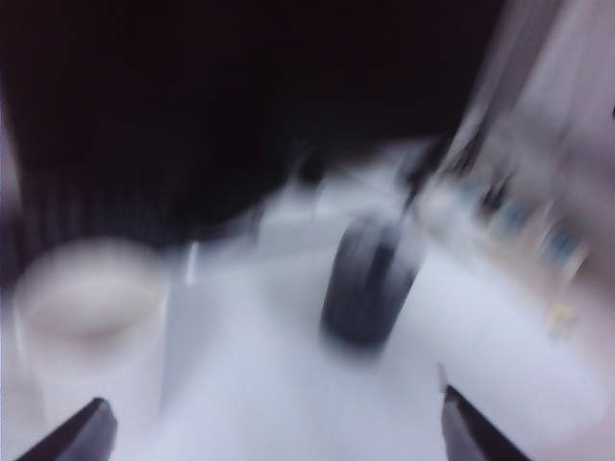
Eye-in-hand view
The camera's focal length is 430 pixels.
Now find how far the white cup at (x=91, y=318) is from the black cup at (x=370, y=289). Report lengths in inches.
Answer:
8.3
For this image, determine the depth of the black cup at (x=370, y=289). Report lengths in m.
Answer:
0.361
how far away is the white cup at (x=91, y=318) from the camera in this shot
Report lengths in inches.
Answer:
12.4
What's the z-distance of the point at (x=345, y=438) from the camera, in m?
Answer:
0.358
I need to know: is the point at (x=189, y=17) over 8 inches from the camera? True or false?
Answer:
true
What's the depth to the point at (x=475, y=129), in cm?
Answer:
82.7
